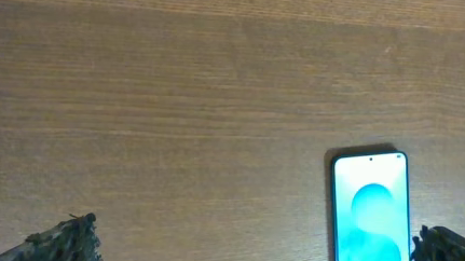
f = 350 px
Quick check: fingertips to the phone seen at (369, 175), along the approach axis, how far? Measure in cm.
Around 19.5 centimetres.
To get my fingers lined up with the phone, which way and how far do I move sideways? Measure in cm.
Right 9.7 centimetres.
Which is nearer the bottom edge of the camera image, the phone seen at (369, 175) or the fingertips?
The fingertips.
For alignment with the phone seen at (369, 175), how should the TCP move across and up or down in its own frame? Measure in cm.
Right 9.7 centimetres, down 11.6 centimetres.
